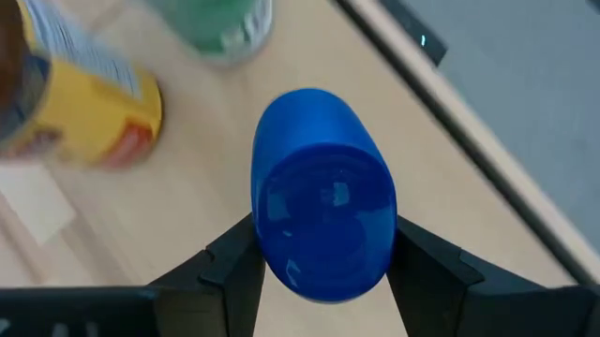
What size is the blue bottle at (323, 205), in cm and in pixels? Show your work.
Actual span ≈ 6.4 cm
Opposite edges: (323, 91), (323, 300)
Span in the image = 300 - 91 = 209 px
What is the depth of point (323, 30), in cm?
19.5
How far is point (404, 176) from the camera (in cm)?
18.7
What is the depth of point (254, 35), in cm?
17.6
